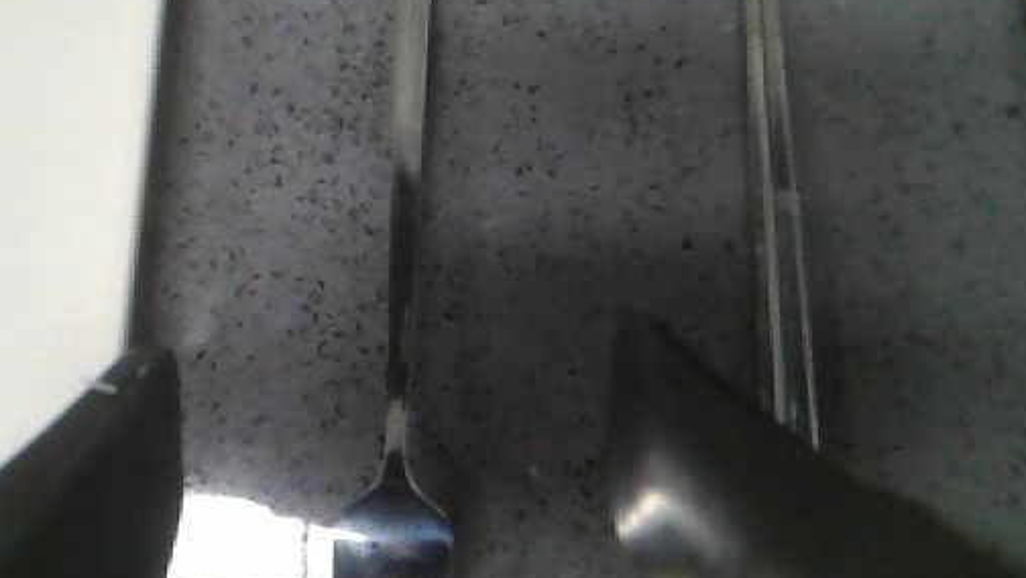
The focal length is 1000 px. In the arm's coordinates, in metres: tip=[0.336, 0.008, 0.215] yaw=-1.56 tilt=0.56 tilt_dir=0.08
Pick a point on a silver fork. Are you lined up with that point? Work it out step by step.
Silver fork: pixel (391, 538)
Where the gripper would land: (430, 385)
Error right in the image ≈ -0.009 m
Error up in the image ≈ -0.031 m
Image right, in the arm's axes = (cos(yaw), sin(yaw)) = (cos(-1.56), sin(-1.56)) = (0.011, -1.000)
Image up, in the arm's axes = (-sin(yaw), cos(yaw)) = (1.000, 0.011)
Move = error right × image right + error up × image up = -0.009 × (0.011, -1.000) + (-0.031) × (1.000, 0.011) = (-0.031, 0.009) m
Target = tip + move = (0.336, 0.008) + (-0.031, 0.009) = (0.305, 0.017) m
Distance to move = √((-0.031)² + 0.009²) = 0.032 m
Lined up (within 0.02 m)? 0.032 ≥ 0.02, so no
